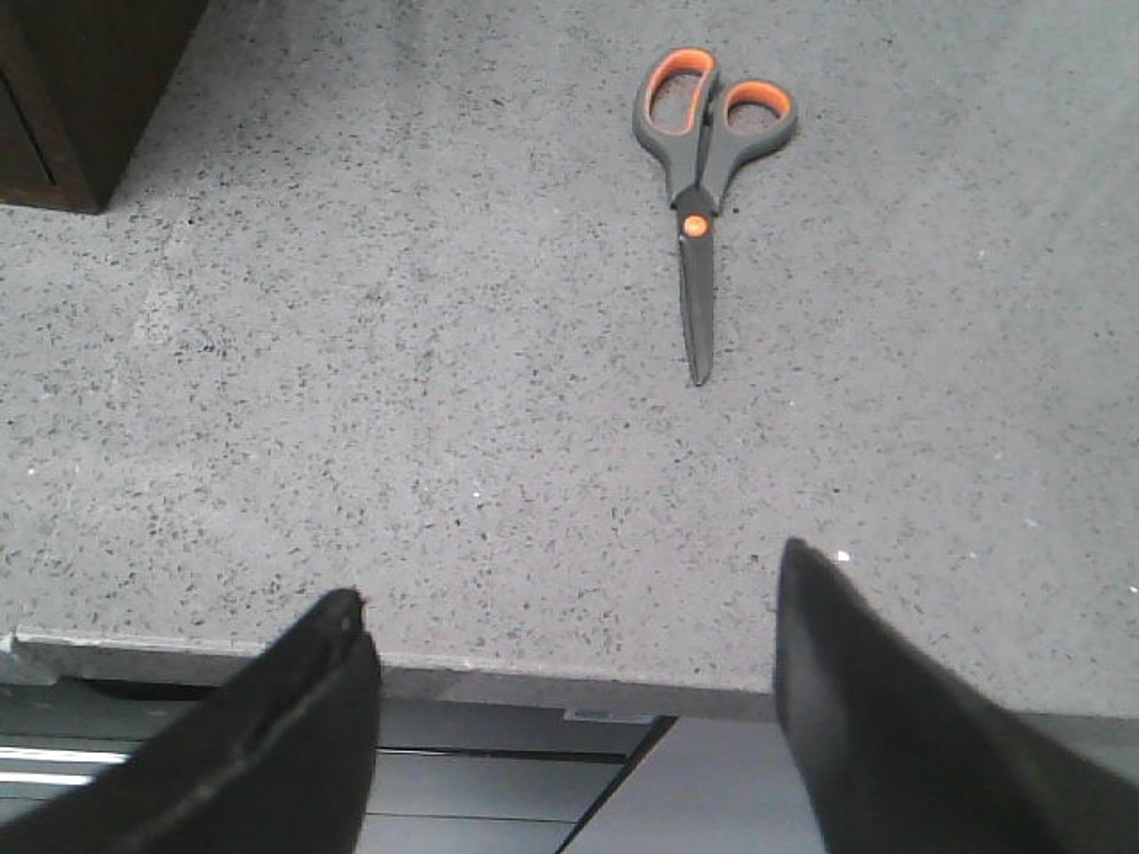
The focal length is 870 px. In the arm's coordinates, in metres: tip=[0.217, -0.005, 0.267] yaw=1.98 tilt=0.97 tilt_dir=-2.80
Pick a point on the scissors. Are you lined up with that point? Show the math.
Scissors: pixel (702, 155)
Going straight down, the gripper lands at: (533, 848)
Gap right in the image: about 0.076 m
Gap up in the image: about 0.289 m
Image right, in the arm's axes = (cos(yaw), sin(yaw)) = (cos(1.98), sin(1.98)) = (-0.398, 0.917)
Image up, in the arm's axes = (-sin(yaw), cos(yaw)) = (-0.917, -0.398)
Move = gap right * image right + gap up * image up = 0.076 * (-0.398, 0.917) + 0.289 * (-0.917, -0.398) = (-0.295, -0.045) m
Target = tip + move = (0.217, -0.005) + (-0.295, -0.045) = (-0.078, -0.050) m
Length of the move = sqrt((-0.295)^2 + (-0.045)^2) = 0.298 m
Lined up (within 0.02 m)? 0.298 >= 0.02, so no
